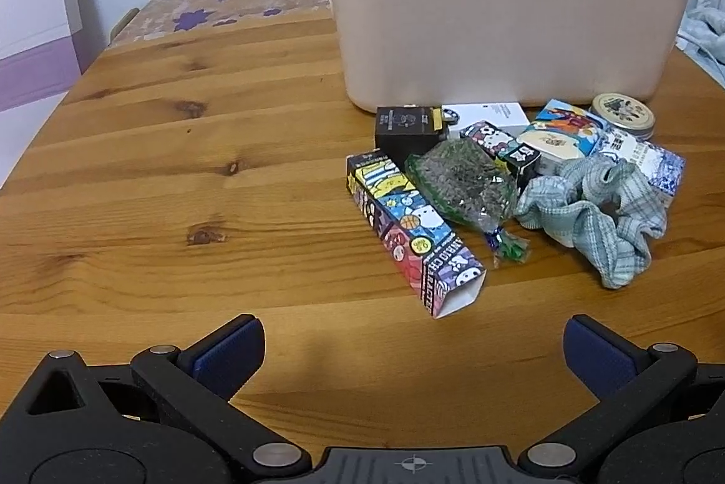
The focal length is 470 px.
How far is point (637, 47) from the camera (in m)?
0.32
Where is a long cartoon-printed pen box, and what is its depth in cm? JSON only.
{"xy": [421, 242], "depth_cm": 23.4}
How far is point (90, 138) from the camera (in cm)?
34.7
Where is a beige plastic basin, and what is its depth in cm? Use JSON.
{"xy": [445, 11], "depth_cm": 28.2}
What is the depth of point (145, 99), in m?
0.39
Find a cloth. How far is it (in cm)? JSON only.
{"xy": [563, 203], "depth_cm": 24.8}
